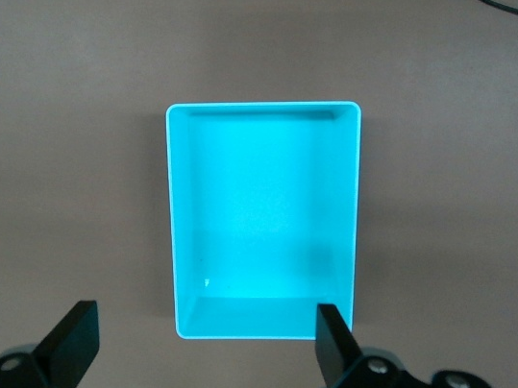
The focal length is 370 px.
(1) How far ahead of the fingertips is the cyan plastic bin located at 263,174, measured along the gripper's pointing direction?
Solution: 16.1 in.
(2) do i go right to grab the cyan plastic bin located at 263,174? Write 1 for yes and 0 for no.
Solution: 1
